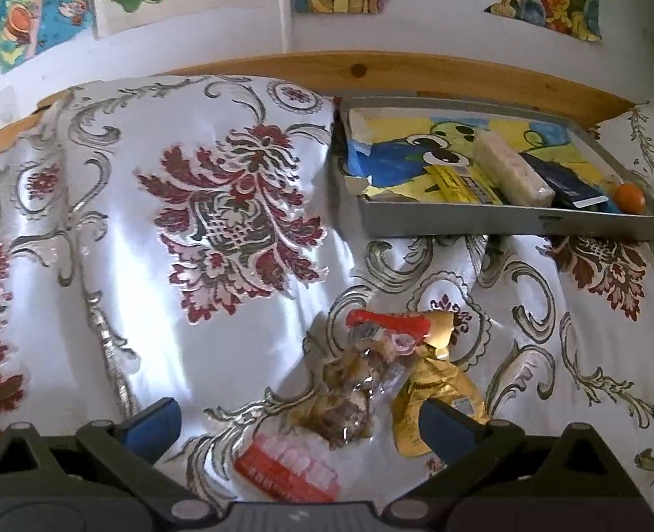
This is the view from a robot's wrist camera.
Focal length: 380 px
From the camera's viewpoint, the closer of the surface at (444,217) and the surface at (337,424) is the surface at (337,424).
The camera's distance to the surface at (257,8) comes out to 43.8 cm.
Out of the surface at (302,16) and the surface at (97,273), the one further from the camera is the surface at (302,16).
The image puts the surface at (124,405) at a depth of 15.6 cm.
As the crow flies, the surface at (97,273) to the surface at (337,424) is 16.4 cm.
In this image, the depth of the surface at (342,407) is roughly 18.7 cm.
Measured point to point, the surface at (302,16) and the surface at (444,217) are 38.1 cm apart.
